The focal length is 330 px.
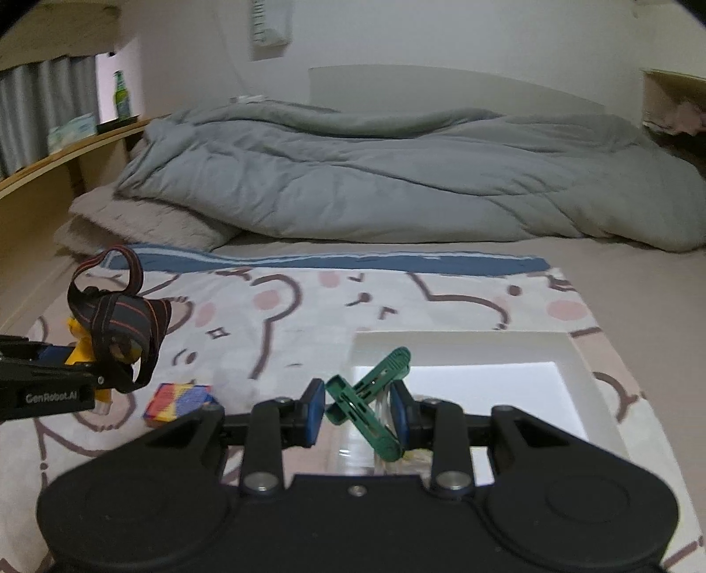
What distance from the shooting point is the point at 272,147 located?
2.419 feet

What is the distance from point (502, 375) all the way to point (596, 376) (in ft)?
0.43

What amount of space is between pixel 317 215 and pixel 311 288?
0.23m

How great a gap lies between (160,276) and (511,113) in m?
1.21

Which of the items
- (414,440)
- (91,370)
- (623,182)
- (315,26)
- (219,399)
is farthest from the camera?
(315,26)

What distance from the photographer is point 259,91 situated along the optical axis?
982mm

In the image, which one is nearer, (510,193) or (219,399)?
(219,399)

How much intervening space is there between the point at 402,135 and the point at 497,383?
0.80 metres

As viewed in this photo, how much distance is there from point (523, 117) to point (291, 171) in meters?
0.75

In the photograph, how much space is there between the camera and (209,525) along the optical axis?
0.04 metres

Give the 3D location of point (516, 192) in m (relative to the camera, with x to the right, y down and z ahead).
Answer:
(0.355, -0.260, 0.654)

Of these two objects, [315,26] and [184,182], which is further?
[315,26]

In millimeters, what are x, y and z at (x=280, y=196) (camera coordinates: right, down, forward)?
(-172, -239, 671)

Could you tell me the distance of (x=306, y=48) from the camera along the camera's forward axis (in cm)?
88.8

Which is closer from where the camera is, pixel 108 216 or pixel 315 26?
pixel 108 216

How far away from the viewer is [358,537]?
43 mm

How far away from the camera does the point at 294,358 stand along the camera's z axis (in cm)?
40.9

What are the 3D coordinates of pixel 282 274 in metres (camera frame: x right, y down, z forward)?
(-0.128, -0.053, 0.531)

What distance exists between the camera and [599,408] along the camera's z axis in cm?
27.1

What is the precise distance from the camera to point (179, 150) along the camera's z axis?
2.002ft

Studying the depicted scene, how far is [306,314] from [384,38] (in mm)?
1037

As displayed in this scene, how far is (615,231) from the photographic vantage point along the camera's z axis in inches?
25.86

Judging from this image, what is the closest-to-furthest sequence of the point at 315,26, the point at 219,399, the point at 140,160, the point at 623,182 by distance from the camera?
the point at 219,399 → the point at 140,160 → the point at 623,182 → the point at 315,26
